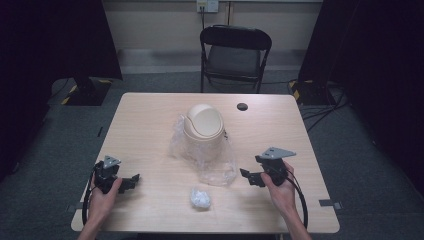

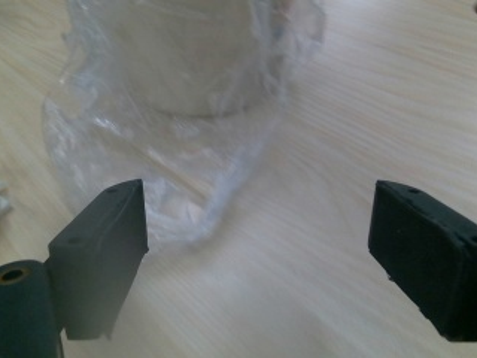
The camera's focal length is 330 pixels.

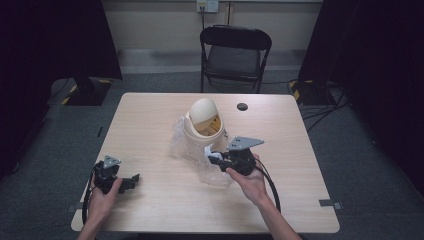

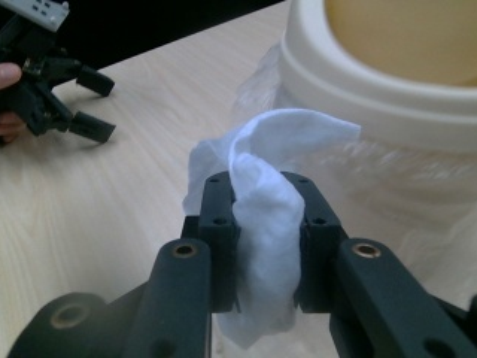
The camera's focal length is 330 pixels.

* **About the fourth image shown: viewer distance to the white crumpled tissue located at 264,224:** 0.080 m
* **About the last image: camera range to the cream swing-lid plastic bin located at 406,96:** 0.116 m
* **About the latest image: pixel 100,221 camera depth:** 0.267 m
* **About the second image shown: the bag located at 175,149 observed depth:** 0.217 m
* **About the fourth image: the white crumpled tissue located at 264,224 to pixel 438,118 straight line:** 0.081 m
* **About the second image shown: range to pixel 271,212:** 0.189 m
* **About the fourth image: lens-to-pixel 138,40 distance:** 0.606 m
